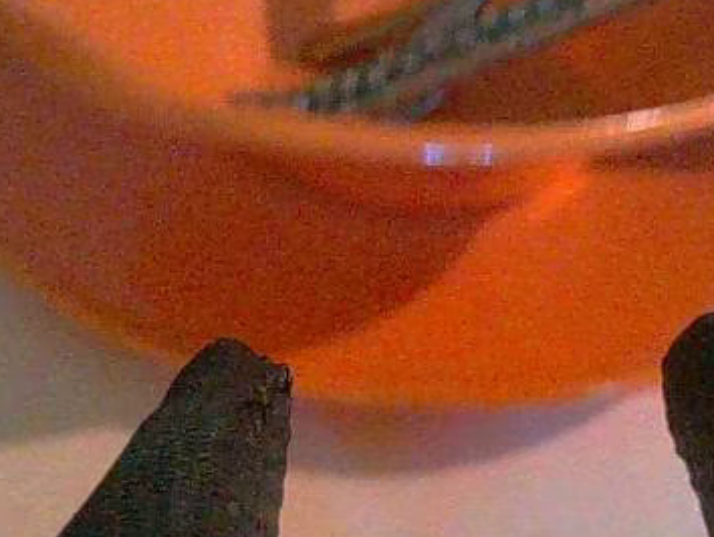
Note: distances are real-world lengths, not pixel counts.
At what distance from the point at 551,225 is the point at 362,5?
8.2 cm

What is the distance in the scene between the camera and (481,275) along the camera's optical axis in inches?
6.80

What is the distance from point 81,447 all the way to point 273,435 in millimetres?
76

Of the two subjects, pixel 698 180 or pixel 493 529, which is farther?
pixel 698 180

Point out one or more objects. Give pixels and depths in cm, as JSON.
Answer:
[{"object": "orange plate", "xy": [374, 279], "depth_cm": 17.3}]

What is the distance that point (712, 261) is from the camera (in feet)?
0.55

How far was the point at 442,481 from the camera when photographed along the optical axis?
5.64 inches

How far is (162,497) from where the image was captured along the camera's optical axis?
69 mm

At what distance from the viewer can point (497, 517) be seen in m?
0.14

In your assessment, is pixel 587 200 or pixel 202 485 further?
pixel 587 200

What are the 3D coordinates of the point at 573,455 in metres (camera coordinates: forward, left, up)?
(0.145, -0.040, -0.034)

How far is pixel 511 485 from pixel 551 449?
11 mm

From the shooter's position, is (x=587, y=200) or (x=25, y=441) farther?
(x=587, y=200)

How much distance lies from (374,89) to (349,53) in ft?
0.12

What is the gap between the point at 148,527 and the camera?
6.6cm

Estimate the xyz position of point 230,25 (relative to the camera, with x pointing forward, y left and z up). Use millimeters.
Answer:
(203, 30, 58)

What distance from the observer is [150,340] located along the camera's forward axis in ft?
0.51

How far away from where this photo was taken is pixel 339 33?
215 mm
